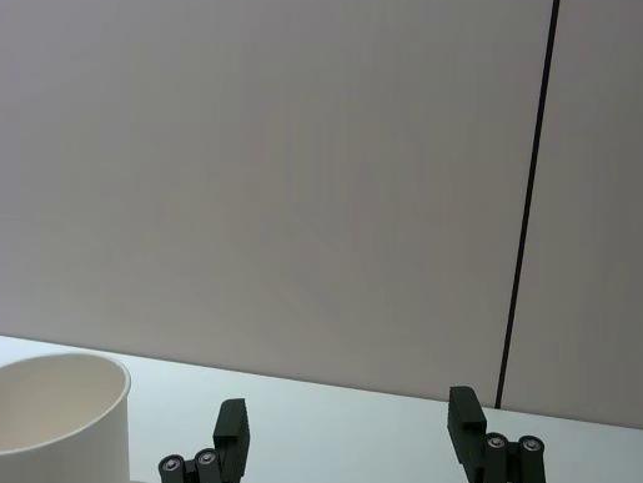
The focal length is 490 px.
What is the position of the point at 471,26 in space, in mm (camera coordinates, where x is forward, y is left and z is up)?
(326, -99, 142)

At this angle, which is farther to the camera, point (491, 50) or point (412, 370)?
point (412, 370)

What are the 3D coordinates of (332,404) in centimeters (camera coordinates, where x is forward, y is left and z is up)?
(42.7, -1.0, -14.4)

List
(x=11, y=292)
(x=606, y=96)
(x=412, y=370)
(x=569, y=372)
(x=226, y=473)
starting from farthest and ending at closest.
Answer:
(x=11, y=292), (x=412, y=370), (x=569, y=372), (x=606, y=96), (x=226, y=473)

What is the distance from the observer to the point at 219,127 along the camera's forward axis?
1.319 feet

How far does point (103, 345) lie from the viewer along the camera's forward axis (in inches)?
20.45

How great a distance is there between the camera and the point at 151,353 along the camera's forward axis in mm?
506

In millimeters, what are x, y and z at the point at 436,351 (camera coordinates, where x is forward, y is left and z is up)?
(411, -98, -93)

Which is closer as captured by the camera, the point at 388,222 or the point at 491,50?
the point at 491,50

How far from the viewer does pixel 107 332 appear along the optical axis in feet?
1.680

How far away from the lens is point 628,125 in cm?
31.6

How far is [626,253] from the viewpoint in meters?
0.342

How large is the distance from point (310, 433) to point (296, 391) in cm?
5.6

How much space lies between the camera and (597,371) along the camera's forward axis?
0.376 meters

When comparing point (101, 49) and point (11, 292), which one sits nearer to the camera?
point (101, 49)

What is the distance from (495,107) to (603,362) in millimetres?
216

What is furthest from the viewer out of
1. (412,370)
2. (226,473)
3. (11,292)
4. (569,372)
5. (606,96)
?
(11,292)

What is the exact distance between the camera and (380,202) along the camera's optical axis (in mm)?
383

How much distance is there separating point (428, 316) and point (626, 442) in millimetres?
184

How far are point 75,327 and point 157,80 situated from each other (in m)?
0.282

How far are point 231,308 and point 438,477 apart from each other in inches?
9.04

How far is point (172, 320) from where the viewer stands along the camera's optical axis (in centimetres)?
48.3

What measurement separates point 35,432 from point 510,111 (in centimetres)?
35.8
